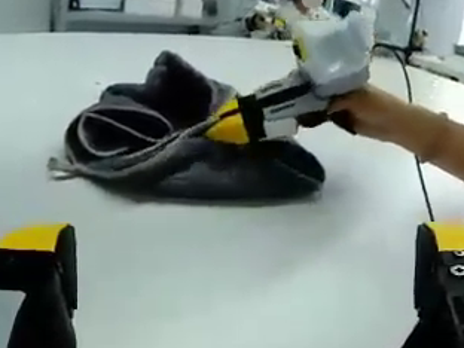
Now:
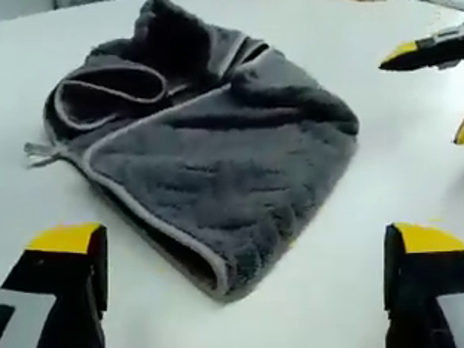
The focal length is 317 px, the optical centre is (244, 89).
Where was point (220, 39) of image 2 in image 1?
[218, 93]
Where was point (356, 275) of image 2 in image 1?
[314, 289]
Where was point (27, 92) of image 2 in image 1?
[40, 113]
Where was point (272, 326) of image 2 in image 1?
[250, 317]
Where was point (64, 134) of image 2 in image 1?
[82, 156]
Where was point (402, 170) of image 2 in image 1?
[358, 217]
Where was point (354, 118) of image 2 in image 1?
[323, 173]
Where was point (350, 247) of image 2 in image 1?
[310, 269]
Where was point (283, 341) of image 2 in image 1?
[258, 328]
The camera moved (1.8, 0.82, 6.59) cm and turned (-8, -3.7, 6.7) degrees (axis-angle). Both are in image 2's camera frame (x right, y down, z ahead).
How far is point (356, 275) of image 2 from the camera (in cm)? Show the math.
In image 1: (314, 289)
Lens distortion: too large to triangulate
Depth ≈ 15.1 cm
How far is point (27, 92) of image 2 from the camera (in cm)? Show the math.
In image 1: (40, 113)
Lens distortion: too large to triangulate
Depth ≈ 34.8 cm
